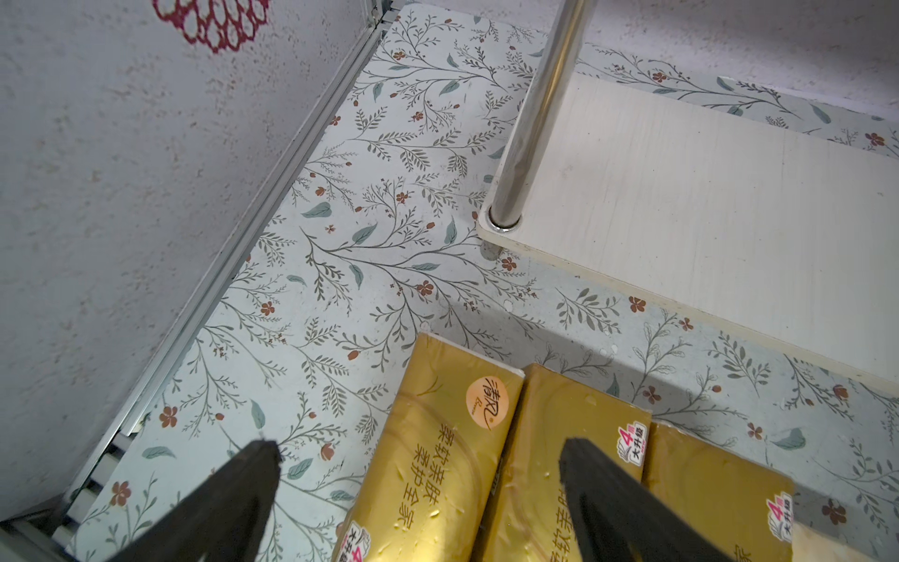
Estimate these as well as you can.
| the outermost gold pack at (413, 518) sideways correction | left: 0.008 m |
| the outermost gold pack at (413, 518) axial distance ahead of gripper | 0.046 m |
| the outermost gold pack at (413, 518) offset above or below gripper aim (wrist camera) | down: 0.119 m |
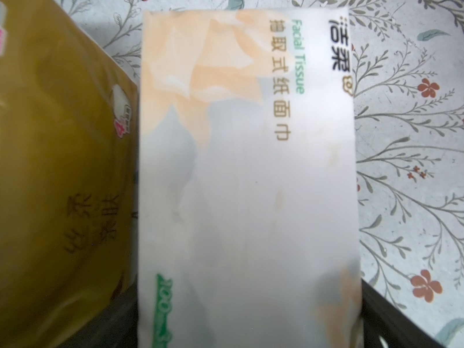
| the outermost gold pack sideways correction | left: 0.071 m |
| the outermost gold pack axial distance ahead of gripper | 0.015 m |
| the outermost gold pack offset above or below gripper aim (wrist camera) | up: 0.078 m |
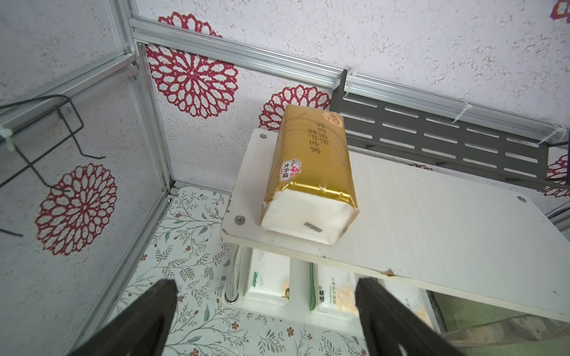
| the shelved gold pack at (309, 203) sideways correction | right: 0.034 m |
| the shelved gold pack axial distance ahead of gripper | 0.087 m |
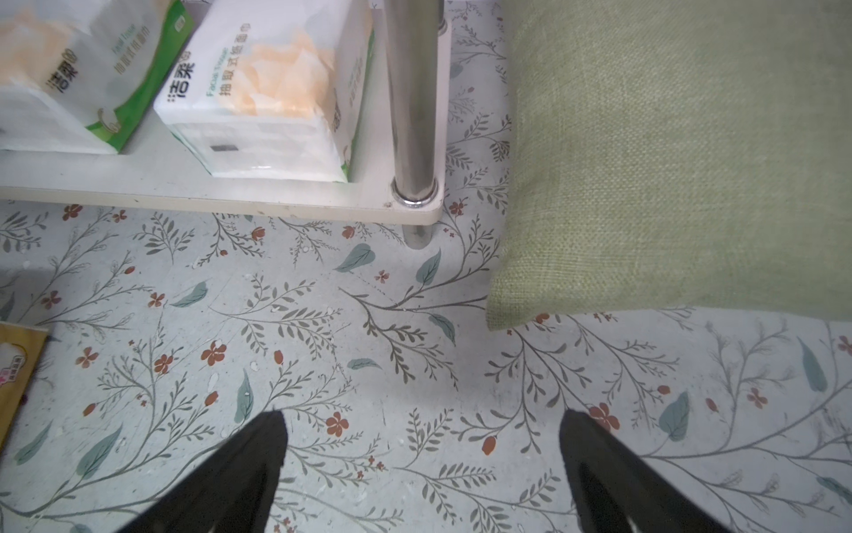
| the pale green fabric pillow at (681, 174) sideways correction | right: 0.122 m |
| the pale green fabric pillow axial distance ahead of gripper | 0.082 m |
